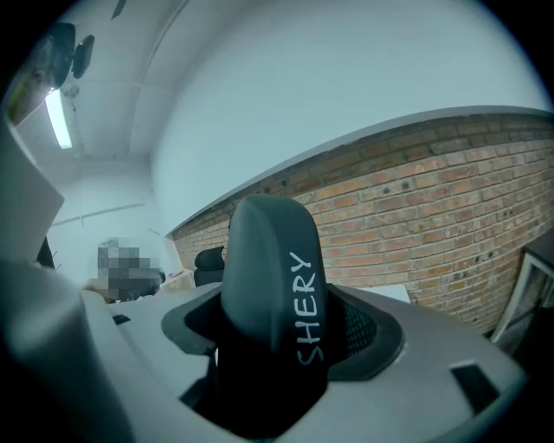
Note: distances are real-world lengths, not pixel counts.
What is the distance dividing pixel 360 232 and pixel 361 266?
0.577 feet

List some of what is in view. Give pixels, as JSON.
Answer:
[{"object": "glasses case", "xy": [270, 285]}]

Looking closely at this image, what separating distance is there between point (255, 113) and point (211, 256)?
3.186ft

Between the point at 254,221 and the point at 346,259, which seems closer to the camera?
the point at 254,221

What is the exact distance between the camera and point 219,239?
1143 millimetres

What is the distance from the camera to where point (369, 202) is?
1.610 feet

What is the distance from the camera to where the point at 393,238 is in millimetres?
456

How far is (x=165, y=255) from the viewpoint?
6.467 feet

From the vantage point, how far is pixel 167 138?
3.875 ft

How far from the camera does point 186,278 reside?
1630 millimetres

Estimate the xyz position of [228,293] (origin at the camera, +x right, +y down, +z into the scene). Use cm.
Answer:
(-3.3, 5.1, 8.1)

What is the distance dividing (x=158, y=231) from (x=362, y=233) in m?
2.95

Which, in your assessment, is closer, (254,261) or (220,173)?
(254,261)

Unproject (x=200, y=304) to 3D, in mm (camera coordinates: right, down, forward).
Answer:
(-46, 51, 64)

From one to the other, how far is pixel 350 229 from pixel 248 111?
763 millimetres

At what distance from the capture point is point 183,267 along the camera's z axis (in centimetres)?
212.3

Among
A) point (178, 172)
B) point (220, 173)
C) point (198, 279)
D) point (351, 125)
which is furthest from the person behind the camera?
point (178, 172)

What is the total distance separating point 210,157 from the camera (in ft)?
2.50
